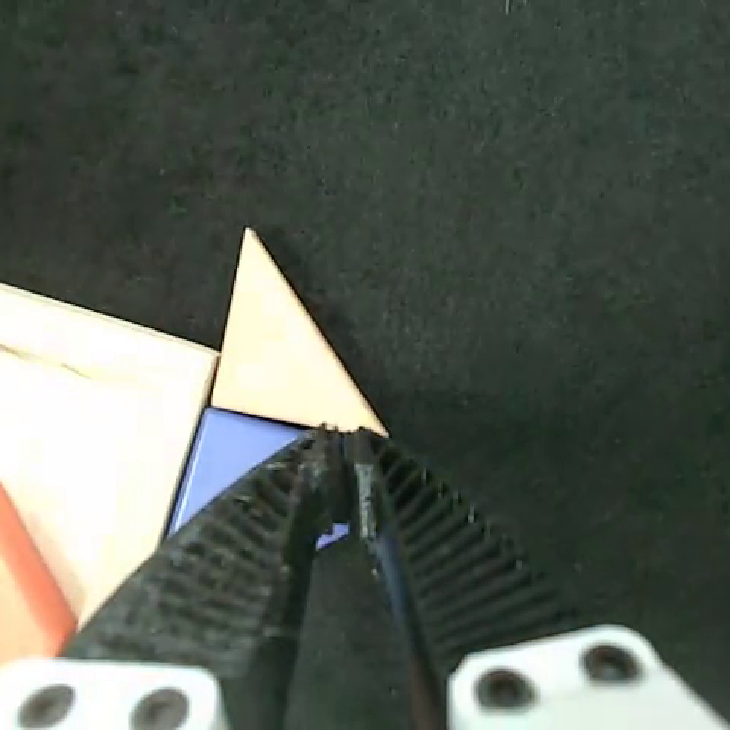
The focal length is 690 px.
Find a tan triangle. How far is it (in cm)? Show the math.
Position in the image: (280, 371)
Edge pixels: (212, 401), (318, 330)
Size in pixels = √((318 − 212)² + (401 − 330)²) = 128 px
True size ≈ 2.5 cm
Distance = focal length × true size / size in pixels = 690 × 2.5 / 128 = 13.5 cm
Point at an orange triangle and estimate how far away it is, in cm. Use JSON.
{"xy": [0, 609], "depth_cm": 13.4}
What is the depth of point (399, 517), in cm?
10.5
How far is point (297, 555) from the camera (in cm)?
10.1
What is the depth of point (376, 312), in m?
0.140
